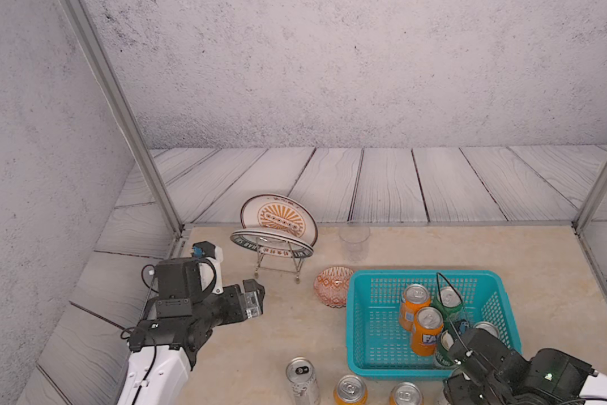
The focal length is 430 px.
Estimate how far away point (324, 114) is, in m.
1.009
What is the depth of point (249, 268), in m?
1.132
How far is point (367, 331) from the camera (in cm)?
101.2
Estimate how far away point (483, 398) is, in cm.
62.8
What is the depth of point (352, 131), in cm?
104.0
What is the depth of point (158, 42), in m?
0.886
